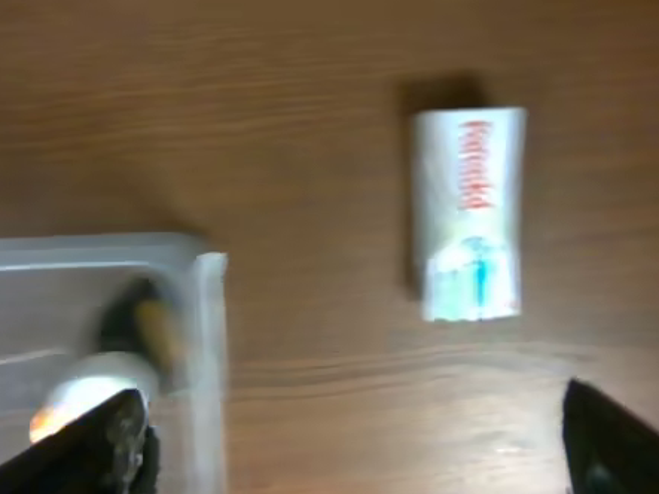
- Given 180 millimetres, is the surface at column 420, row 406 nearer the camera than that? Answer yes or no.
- no
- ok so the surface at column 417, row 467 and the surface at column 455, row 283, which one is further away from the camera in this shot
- the surface at column 417, row 467
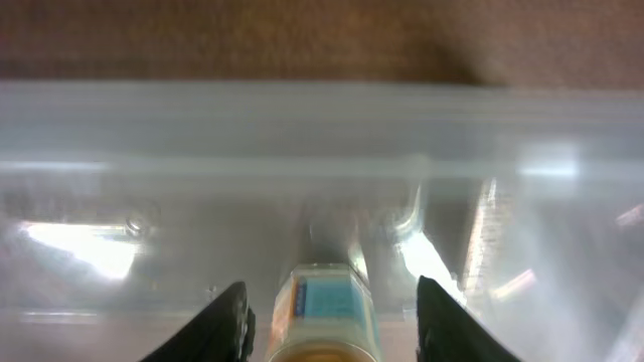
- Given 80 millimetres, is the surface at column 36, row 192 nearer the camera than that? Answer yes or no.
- no
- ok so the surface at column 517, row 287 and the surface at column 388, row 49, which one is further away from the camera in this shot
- the surface at column 517, row 287
